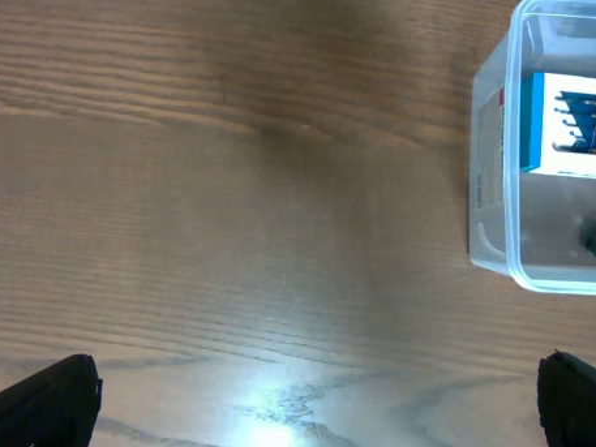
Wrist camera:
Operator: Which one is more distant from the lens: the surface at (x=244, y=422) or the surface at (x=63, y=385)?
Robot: The surface at (x=244, y=422).
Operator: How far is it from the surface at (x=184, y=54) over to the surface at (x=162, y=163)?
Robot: ~3.6 in.
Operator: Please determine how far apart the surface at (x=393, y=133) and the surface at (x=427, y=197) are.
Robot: ~2.3 in.
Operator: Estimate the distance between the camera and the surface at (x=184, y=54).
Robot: ~13.8 in.
